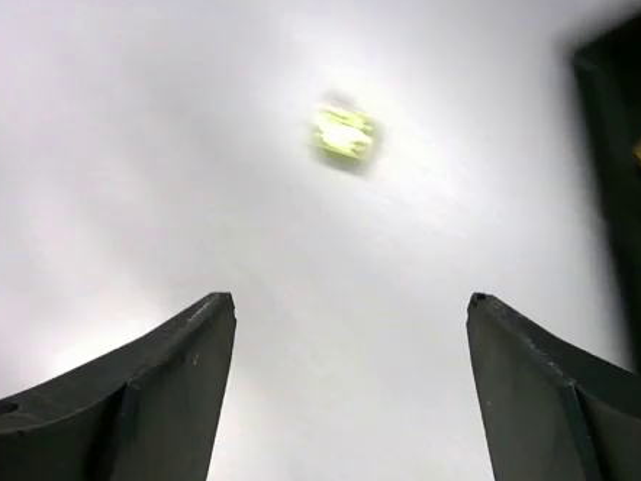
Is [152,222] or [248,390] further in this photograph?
[152,222]

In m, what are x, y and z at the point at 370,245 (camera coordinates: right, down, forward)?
(0.034, 0.003, 0.388)

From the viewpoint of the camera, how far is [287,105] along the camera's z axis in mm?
420

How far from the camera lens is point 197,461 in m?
0.12

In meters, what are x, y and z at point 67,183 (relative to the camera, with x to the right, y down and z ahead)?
(-0.190, -0.043, 0.436)

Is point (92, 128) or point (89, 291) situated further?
point (92, 128)

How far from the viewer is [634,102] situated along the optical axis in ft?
1.22

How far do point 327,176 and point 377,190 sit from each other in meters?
0.04

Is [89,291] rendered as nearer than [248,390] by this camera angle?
No

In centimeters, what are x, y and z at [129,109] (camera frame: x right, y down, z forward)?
(-14.5, -10.1, 44.1)

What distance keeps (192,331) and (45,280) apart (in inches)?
13.83

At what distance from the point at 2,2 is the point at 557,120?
0.46 meters

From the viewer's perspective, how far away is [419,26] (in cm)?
41.5

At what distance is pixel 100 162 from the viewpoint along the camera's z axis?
43.5 centimetres

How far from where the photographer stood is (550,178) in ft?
1.24

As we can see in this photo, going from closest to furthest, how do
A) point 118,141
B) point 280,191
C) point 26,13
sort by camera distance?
point 280,191 → point 118,141 → point 26,13

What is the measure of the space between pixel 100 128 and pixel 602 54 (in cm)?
36.3

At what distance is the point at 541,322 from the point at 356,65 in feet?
0.73

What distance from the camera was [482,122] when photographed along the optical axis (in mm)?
392

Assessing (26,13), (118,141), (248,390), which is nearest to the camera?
(248,390)

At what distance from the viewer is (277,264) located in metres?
0.40

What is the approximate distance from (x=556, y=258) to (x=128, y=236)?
0.30 meters

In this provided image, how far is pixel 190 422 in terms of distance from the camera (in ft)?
0.38
